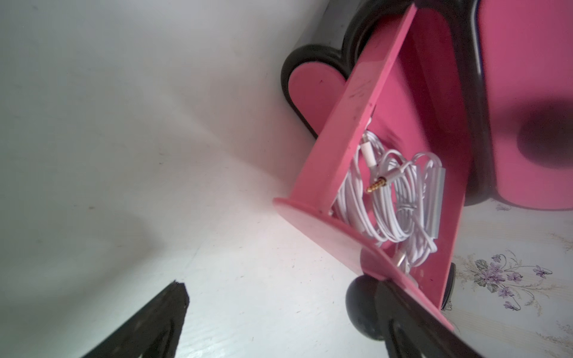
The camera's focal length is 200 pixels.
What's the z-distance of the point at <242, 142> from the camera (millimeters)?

152 mm

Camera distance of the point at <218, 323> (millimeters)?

134 mm

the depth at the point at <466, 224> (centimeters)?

54.1 cm

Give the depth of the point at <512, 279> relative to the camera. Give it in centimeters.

47.0 cm

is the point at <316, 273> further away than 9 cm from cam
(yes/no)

yes

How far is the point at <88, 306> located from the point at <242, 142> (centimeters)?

11.6 cm

